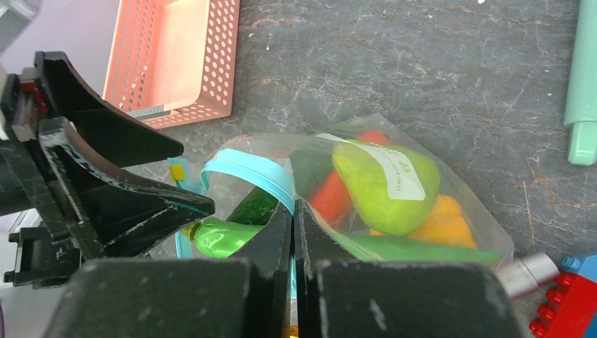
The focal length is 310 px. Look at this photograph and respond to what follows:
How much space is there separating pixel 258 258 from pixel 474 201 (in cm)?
30.3

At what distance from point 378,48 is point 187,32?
365mm

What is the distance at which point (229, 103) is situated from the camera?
1.545 feet

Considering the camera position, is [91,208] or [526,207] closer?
[91,208]

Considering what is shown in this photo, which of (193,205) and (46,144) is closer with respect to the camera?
(46,144)

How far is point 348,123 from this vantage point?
0.39 metres

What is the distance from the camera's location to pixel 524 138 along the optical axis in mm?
306

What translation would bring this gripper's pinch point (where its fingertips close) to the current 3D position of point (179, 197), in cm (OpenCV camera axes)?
(-7.9, 0.2, 5.9)

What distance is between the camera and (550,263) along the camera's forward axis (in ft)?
0.85

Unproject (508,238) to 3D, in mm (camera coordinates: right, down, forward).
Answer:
(206, 66, 293)

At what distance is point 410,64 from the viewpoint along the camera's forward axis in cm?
37.2

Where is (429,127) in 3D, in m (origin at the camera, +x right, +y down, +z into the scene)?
(0.151, -0.048, 0.348)

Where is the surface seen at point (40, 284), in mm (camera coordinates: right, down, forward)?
(-323, 145, 380)

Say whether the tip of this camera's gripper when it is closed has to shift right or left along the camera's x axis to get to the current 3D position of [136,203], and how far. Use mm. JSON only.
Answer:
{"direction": "left", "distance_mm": 101}

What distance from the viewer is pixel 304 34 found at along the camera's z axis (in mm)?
450

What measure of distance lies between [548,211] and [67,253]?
1.839ft

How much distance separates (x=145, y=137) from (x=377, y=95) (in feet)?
0.89

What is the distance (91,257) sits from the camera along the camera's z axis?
0.18 metres

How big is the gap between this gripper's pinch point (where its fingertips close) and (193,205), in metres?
0.10

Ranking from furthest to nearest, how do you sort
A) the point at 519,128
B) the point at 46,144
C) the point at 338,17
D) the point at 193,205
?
the point at 338,17 → the point at 519,128 → the point at 193,205 → the point at 46,144

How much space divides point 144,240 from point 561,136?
0.38m

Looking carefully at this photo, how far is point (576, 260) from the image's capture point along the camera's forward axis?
25.1cm

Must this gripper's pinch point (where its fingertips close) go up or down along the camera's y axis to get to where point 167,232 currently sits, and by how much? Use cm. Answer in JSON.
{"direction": "down", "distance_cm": 2.8}

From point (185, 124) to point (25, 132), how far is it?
369 mm

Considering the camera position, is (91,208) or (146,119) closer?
(91,208)

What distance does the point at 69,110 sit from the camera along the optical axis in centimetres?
23.0

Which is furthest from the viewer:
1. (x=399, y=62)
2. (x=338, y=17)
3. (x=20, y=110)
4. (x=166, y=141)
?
(x=338, y=17)
